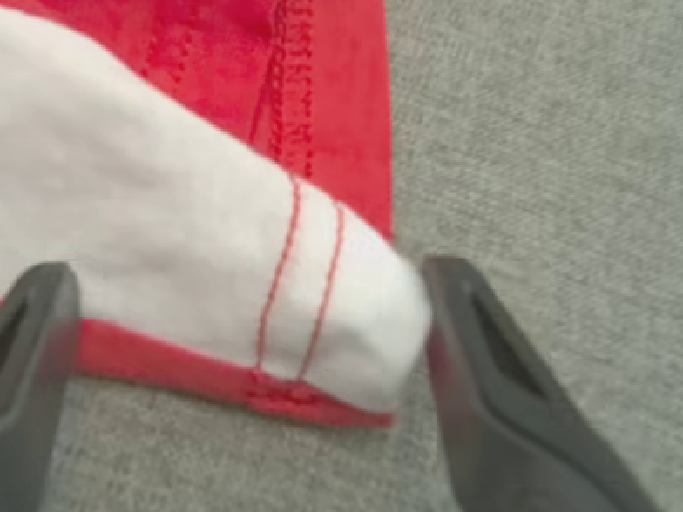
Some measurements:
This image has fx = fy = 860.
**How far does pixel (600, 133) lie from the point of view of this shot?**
146 millimetres

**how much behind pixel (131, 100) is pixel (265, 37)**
31 millimetres

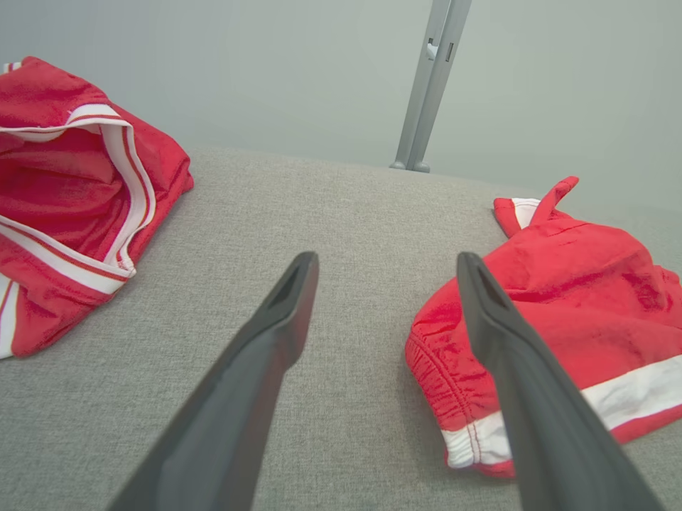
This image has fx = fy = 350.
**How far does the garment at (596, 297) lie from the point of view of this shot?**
257 millimetres

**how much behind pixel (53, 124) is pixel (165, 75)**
451 millimetres

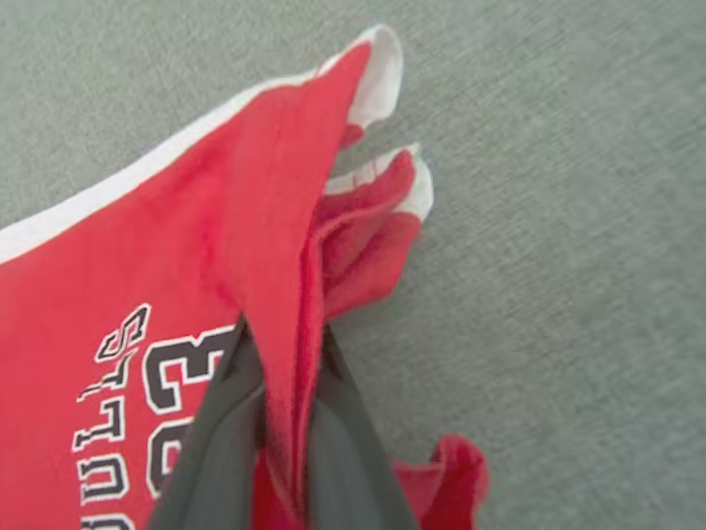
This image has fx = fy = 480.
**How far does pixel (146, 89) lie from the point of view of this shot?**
174 millimetres

